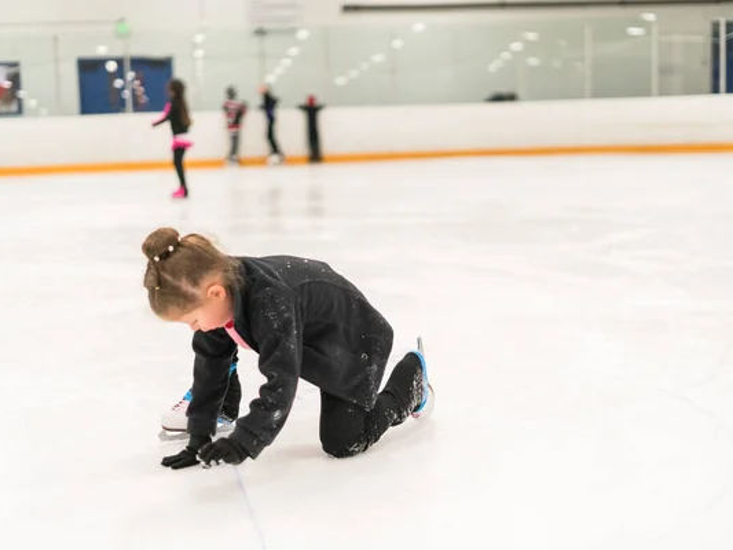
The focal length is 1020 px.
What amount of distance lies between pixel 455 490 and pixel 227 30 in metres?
13.9

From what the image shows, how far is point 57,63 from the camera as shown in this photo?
571 inches

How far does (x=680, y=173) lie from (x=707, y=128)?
14.6 ft

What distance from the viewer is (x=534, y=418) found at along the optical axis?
8.20 feet

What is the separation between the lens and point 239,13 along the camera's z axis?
53.8ft

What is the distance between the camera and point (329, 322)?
2.16 metres

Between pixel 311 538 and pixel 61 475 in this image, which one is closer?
pixel 311 538

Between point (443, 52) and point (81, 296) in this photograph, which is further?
point (443, 52)

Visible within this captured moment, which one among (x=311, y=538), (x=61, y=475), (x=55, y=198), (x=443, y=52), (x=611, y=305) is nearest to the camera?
(x=311, y=538)

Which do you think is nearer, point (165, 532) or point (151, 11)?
point (165, 532)

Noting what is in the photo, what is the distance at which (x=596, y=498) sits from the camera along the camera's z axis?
1.96m

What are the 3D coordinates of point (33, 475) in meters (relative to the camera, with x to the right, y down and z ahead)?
(-0.71, 0.43, 2.19)

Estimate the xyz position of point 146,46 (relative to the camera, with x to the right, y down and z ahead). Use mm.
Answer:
(-3256, -3388, 15092)

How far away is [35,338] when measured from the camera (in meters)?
3.59

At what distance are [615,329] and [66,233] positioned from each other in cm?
454

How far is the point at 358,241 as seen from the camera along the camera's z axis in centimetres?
604

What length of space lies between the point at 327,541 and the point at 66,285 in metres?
3.28

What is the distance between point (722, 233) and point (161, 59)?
10890mm

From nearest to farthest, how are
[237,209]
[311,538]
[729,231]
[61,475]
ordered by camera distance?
[311,538] → [61,475] → [729,231] → [237,209]

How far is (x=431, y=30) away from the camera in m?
15.3

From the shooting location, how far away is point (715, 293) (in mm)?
4126

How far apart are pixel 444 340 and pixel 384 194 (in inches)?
241

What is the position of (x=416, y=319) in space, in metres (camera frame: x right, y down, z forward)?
(0.18, 0.16, 3.76)
